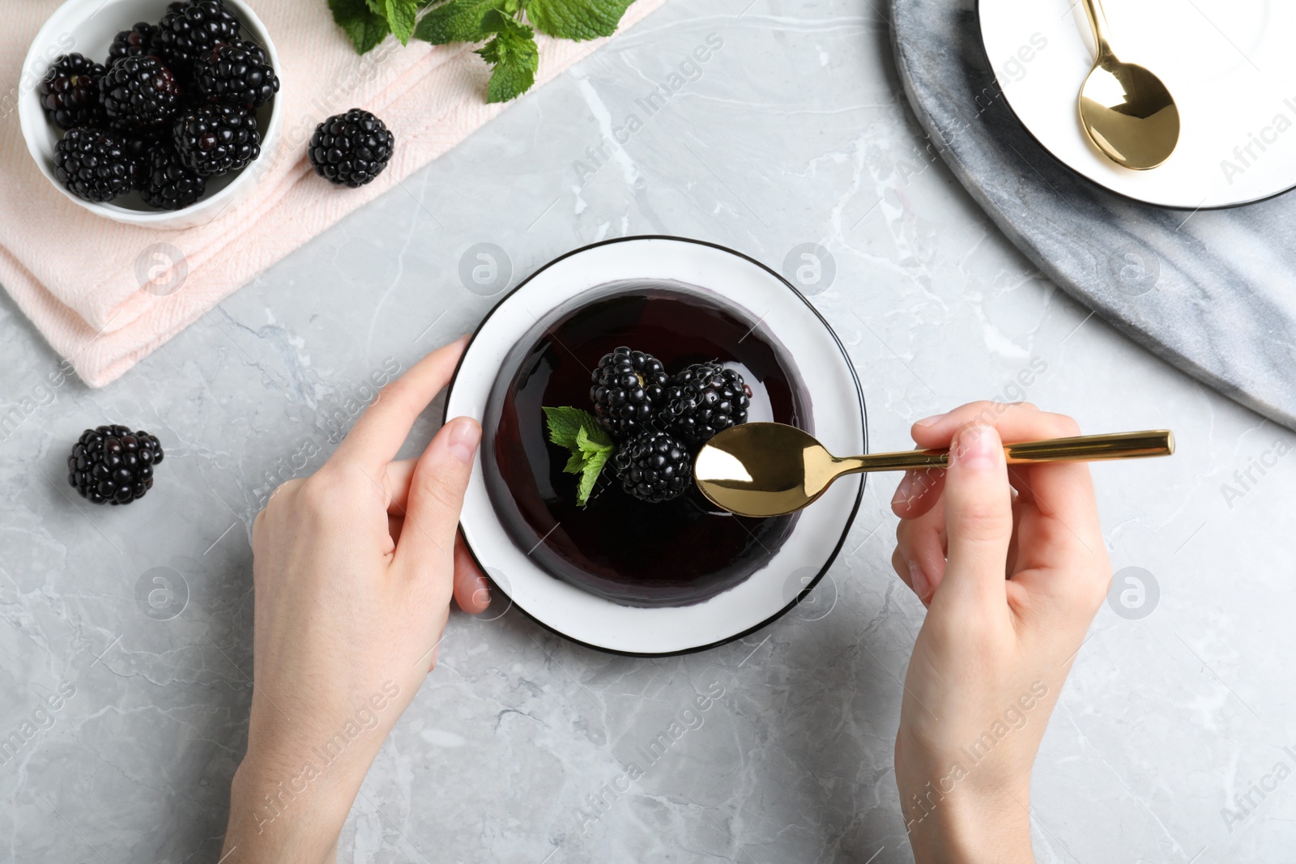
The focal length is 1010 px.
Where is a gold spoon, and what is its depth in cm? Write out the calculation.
Pixel: (810, 466)
Edge pixels: (693, 474), (1172, 443)
Size in the image = sqrt((1172 - 693)^2 + (474 - 443)^2) = 480 px
Real size ≈ 13.7 cm
Depth = focal length * real size / size in the image = 1010 * 13.7 / 480 = 28.8 cm
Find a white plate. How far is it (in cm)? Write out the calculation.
Pixel: (820, 397)
Edge pixels: (648, 653), (691, 241)
Size in the image = sqrt((691 - 648)^2 + (653 - 241)^2) = 414 px
Real size ≈ 13.3 cm
Depth = focal length * real size / size in the image = 1010 * 13.3 / 414 = 32.4 cm
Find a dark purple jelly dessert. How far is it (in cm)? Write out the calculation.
Pixel: (615, 517)
Edge pixels: (620, 602), (641, 281)
Size in the image = sqrt((641 - 620)^2 + (602 - 281)^2) = 322 px
Real size ≈ 10.0 cm
Depth = focal length * real size / size in the image = 1010 * 10.0 / 322 = 31.4 cm
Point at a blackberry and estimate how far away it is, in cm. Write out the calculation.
Pixel: (113, 464)
Edge pixels: (68, 475), (161, 453)
Size in the image = sqrt((161 - 68)^2 + (475 - 453)^2) = 96 px
Real size ≈ 3.2 cm
Depth = focal length * real size / size in the image = 1010 * 3.2 / 96 = 33.7 cm
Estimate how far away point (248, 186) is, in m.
0.34
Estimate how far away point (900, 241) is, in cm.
36.3
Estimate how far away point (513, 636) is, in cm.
34.4
